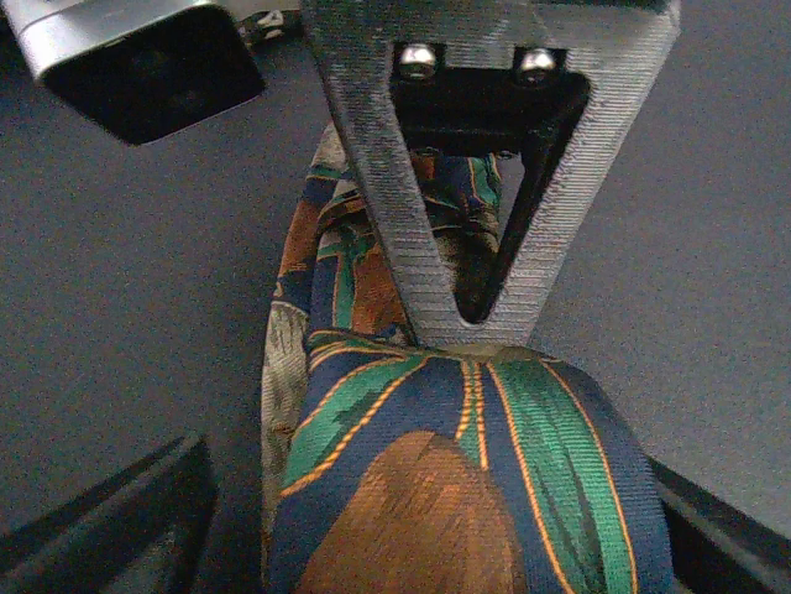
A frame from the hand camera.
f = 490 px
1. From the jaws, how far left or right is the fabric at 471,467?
Right: 0.9 cm.
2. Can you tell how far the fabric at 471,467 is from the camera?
6.1 cm.
